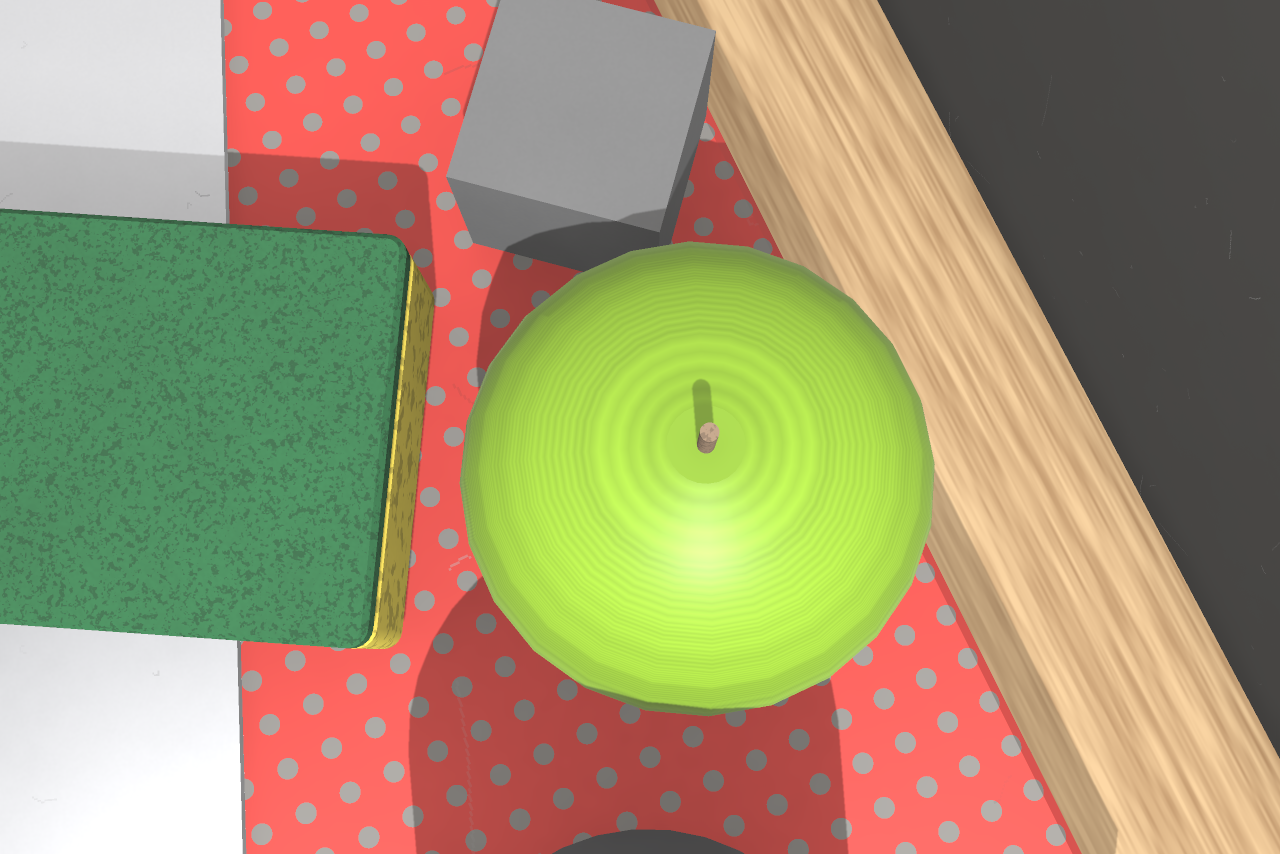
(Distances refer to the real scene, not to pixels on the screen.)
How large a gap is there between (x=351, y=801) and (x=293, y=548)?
55mm

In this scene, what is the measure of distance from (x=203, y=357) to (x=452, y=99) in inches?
3.03

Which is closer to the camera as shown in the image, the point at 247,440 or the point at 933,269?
the point at 247,440

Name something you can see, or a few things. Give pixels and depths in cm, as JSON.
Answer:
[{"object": "block", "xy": [581, 130], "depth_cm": 22.4}]

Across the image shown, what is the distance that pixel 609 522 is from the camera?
7.24 inches

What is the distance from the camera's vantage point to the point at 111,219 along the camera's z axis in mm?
223

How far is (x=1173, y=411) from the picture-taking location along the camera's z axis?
32.49 inches

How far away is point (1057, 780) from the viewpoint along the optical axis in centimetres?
89.8

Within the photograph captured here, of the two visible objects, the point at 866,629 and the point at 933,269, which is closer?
the point at 866,629

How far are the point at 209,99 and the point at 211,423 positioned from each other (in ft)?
0.256

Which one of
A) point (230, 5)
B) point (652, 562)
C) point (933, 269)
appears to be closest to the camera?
point (652, 562)

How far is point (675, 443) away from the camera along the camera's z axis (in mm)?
183

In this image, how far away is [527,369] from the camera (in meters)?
0.196

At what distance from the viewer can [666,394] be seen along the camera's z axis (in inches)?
7.28

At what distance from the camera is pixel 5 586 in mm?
213

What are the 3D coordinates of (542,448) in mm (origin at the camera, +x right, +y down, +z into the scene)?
(-14, 3, 189)

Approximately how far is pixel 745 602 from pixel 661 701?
0.082 feet

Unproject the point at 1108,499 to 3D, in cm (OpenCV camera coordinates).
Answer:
(32.1, 5.0, 92.9)
